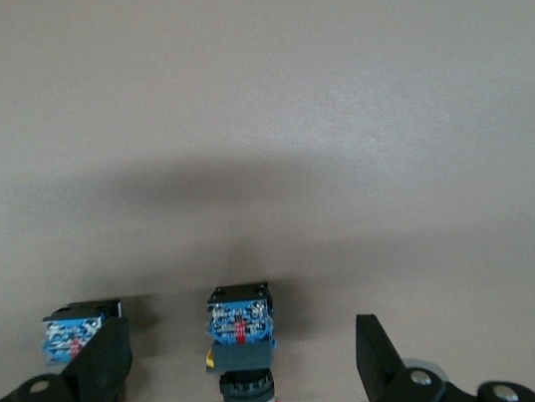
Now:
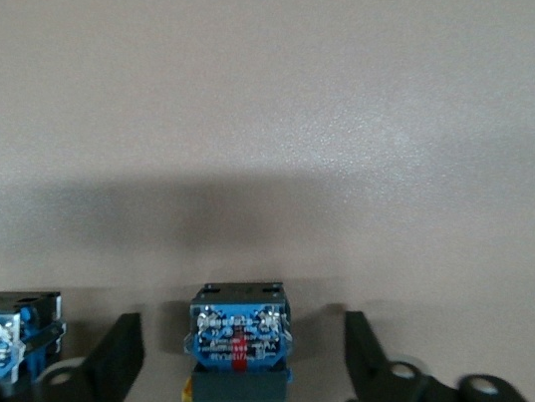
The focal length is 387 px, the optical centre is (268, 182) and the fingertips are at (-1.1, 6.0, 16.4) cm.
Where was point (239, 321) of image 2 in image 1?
[238, 312]
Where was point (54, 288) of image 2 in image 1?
[115, 296]
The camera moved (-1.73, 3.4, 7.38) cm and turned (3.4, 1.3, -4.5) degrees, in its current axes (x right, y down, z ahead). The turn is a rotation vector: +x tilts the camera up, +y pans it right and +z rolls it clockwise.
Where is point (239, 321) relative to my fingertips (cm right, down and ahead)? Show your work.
Match in image 1: (238, 312)
Lens distortion: small
Corrected for the turn = (238, 312) rotated by (-3.4, -1.3, 4.5) degrees = (217, 335)
Disparity in x = 217 − 239 = -22 px
Pixels from centre = 217 − 268 = -51 px
Depth = (focal length × move right − pixels from centre × move ahead) / disparity = (387 × (-1.73) − (-51) × 7.38) / (-22) = (-669.51 − (-376.38)) / (-22) = -293.13 / (-22) = 13.3 cm
Right of the camera = (x − centre x) × depth / focal length = (239 − 268) × 13.3 / 387 = -1.0 cm
Down from the camera = (y − centre y) × depth / focal length = (321 − 182) × 13.3 / 387 = 4.8 cm
From the fingertips = (right, down, depth) − fingertips = (-1.0, 4.8, 13.3) − (-1.1, 6.0, 16.4) = (0.1, -1.2, -3.1) cm
Would closing now pinch that exact spot? maybe
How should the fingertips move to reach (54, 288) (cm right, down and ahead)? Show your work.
Match in image 1: (115, 296)
Lens distortion: small
Corrected for the turn = (115, 296) rotated by (-3.4, -1.3, 4.5) degrees = (92, 309)
Disparity in x = 92 − 54 = 38 px
Pixels from centre = 92 − 268 = -176 px
Depth = (focal length × move right − pixels from centre × move ahead) / disparity = (387 × (-1.73) − (-176) × 7.38) / 38 = (-669.51 − (-1298.88)) / 38 = 629.37 / 38 = 16.6 cm
Right of the camera = (x − centre x) × depth / focal length = (54 − 268) × 16.6 / 387 = -9.2 cm
Down from the camera = (y − centre y) × depth / focal length = (288 − 182) × 16.6 / 387 = 4.5 cm
From the fingertips = (right, down, depth) − fingertips = (-9.2, 4.5, 16.6) − (-1.1, 6.0, 16.4) = (-8.1, -1.5, 0.2) cm
Would closing now pinch that exact spot? no
